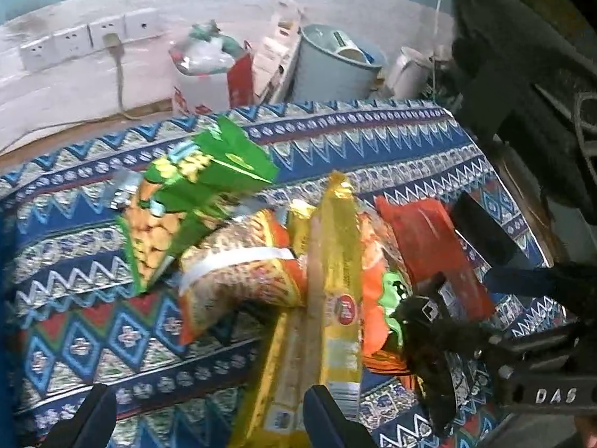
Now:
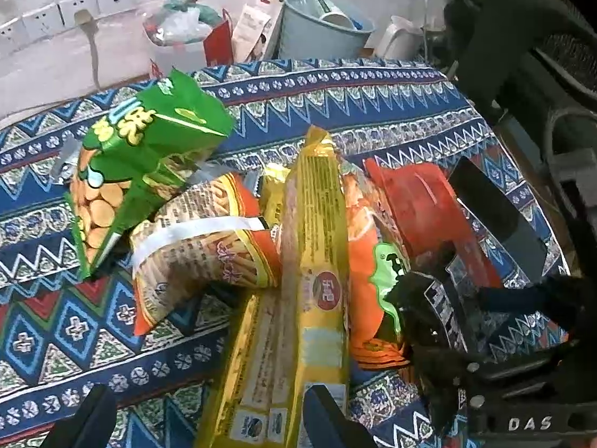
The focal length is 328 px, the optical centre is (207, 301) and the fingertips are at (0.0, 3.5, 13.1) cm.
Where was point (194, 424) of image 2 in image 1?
[230, 420]
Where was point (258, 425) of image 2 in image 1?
[287, 418]
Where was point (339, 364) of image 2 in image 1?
[354, 368]
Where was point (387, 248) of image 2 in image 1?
[393, 276]
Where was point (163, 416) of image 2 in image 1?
[204, 413]
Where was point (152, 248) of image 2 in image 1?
[203, 271]
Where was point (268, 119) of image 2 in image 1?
[293, 159]
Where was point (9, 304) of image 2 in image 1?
[67, 312]
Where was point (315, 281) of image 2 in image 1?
[336, 302]
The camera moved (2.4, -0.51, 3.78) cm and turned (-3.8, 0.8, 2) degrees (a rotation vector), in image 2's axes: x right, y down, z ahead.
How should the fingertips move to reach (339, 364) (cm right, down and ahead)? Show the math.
Match in image 1: (354, 368)
Lens distortion: too large to triangulate
Estimated depth ≈ 14.0 cm
Right of the camera ≈ 6.1 cm
Down from the camera ≈ 2.9 cm
Offset = (right, down, depth) − fingertips = (6.1, 2.9, 14.0) − (0.0, 3.5, 13.1) = (6.1, -0.6, 0.9) cm
Would closing now pinch that exact spot? no
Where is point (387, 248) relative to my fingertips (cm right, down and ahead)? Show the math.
Match in image 1: (393, 276)
Lens distortion: too large to triangulate
Estimated depth ≈ 17.9 cm
Right of the camera ≈ 11.1 cm
Down from the camera ≈ -3.3 cm
Offset = (right, down, depth) − fingertips = (11.1, -3.3, 17.9) − (0.0, 3.5, 13.1) = (11.1, -6.8, 4.8) cm
Would closing now pinch that exact spot? no
